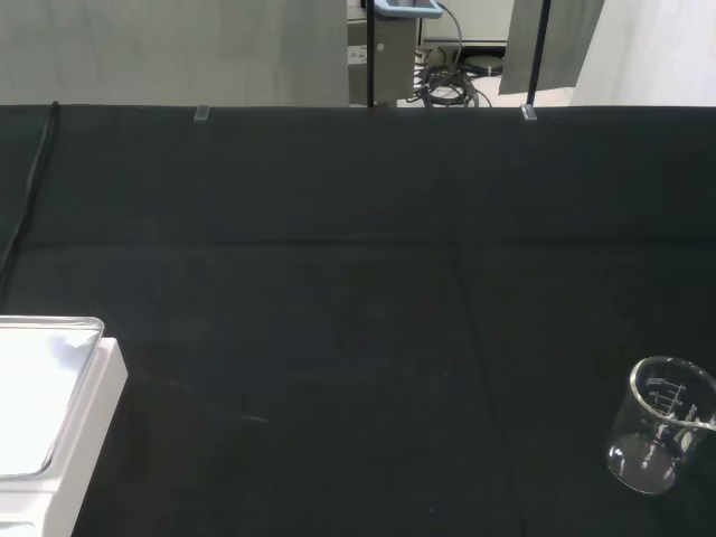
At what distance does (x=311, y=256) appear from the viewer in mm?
796

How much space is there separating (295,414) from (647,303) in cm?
39.8

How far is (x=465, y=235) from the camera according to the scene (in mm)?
829

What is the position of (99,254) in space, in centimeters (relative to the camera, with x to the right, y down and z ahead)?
(-30.2, -1.7, 79.3)

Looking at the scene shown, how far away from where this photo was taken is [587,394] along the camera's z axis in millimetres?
648

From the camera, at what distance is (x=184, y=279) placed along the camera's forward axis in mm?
763

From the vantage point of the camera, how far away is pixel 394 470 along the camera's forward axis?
583mm

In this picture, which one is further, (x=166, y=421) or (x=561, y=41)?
(x=561, y=41)

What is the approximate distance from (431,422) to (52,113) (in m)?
0.775

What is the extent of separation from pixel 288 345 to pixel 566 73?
7.402 ft

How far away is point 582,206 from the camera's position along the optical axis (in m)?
0.878

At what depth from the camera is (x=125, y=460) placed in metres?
0.587

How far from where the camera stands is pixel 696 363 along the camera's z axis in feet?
2.231

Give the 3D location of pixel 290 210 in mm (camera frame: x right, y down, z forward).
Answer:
(-90, -74, 863)

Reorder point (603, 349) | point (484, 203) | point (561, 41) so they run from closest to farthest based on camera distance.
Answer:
point (603, 349), point (484, 203), point (561, 41)

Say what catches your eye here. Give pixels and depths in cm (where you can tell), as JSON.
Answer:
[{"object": "scale", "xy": [50, 420], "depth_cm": 54.9}, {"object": "beaker", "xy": [662, 425]}]

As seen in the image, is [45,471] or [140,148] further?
[140,148]

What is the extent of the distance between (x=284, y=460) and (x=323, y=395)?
7.6 centimetres
